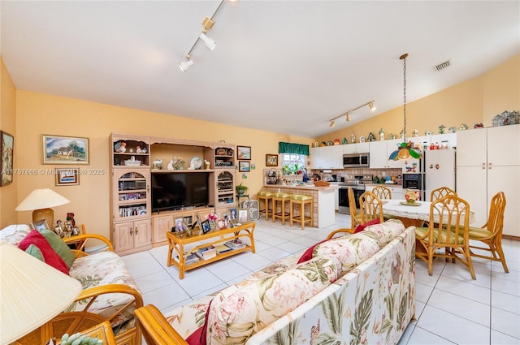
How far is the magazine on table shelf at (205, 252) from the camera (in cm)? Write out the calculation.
Opposite edges: (196, 255), (216, 249)
Real span ≈ 28.8 cm
Span in the image = √((216 − 196)² + (255 − 249)²) = 21 px
Focal length ≈ 200 px
Depth = focal length × real span / span in the image = 200 × 28.8 / 21 = 274.3 cm
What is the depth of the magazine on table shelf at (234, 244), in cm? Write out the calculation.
Opposite edges: (224, 244), (246, 245)
Real span ≈ 34.5 cm
Span in the image = √((246 − 224)² + (245 − 244)²) = 22 px
Depth = focal length × real span / span in the image = 200 × 34.5 / 22 = 313.6 cm
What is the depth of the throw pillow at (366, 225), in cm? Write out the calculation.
Opposite edges: (354, 231), (380, 220)
Real span ≈ 24.8 cm
Span in the image = √((380 − 354)² + (231 − 220)²) = 28 px
Depth = focal length × real span / span in the image = 200 × 24.8 / 28 = 177.1 cm
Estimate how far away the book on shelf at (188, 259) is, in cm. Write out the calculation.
Opposite edges: (176, 260), (198, 257)
Real span ≈ 29.8 cm
Span in the image = √((198 − 176)² + (260 − 257)²) = 22 px
Depth = focal length × real span / span in the image = 200 × 29.8 / 22 = 270.9 cm
